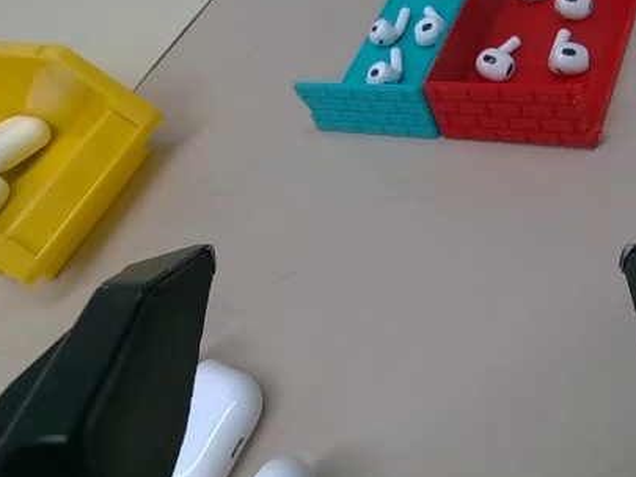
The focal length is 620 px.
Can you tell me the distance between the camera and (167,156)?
368mm

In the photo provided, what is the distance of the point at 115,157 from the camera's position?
0.339 metres

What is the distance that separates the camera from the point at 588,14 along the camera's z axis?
0.946 feet

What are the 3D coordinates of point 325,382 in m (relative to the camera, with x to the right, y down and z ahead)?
(0.003, 0.056, 0.241)

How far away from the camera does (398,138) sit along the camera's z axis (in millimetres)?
300

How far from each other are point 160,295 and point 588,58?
0.821ft

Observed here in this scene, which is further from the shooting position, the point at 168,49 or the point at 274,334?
the point at 168,49

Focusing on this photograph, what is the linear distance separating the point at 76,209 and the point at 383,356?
18.6 centimetres

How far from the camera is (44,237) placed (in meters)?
0.321

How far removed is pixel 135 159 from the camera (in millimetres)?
357

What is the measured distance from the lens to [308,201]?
300 mm

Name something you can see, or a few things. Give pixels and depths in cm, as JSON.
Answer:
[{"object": "red-and-blue tray", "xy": [486, 32], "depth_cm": 30.9}]

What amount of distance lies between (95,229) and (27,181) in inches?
3.49

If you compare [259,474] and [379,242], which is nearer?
[259,474]

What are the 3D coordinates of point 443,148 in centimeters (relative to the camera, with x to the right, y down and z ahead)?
(5.8, -4.2, 28.4)

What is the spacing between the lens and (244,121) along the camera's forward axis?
35.7cm

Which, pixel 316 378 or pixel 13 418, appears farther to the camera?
pixel 316 378

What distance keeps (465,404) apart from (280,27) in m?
0.278
